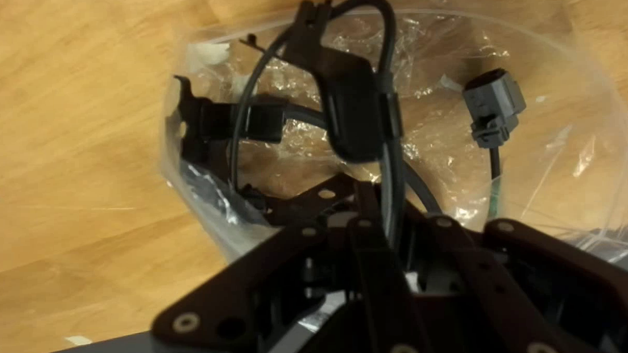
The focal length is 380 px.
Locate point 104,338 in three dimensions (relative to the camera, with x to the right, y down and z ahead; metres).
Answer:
(-0.223, 0.173, 0.406)

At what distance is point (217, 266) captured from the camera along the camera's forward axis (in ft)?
1.014

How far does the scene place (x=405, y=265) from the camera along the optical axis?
0.425 ft

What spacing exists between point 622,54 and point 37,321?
0.504m

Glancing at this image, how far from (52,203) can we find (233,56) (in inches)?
6.82

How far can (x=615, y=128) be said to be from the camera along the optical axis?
210mm

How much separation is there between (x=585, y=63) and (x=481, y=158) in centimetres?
6.8

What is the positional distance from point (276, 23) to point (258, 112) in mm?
42

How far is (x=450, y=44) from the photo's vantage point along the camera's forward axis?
17.8 centimetres

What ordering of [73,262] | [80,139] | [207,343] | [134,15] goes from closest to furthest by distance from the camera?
[207,343] → [134,15] → [80,139] → [73,262]

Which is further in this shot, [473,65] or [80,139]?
[80,139]

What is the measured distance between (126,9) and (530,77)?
0.631ft

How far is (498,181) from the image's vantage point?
0.779 feet

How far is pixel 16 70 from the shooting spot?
0.187 metres

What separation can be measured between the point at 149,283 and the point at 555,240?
0.308 m

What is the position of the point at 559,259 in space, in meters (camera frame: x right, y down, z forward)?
(0.069, 0.023, 0.107)

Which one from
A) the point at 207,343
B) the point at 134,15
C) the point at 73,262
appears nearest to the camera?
the point at 207,343

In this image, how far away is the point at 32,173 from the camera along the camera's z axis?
235 millimetres

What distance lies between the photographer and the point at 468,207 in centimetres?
25.3

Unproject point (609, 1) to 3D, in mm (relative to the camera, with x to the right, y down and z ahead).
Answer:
(127, -75, 164)

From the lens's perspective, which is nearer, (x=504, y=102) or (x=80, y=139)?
(x=504, y=102)

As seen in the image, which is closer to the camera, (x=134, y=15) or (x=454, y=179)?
(x=134, y=15)

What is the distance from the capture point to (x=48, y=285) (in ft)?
1.080
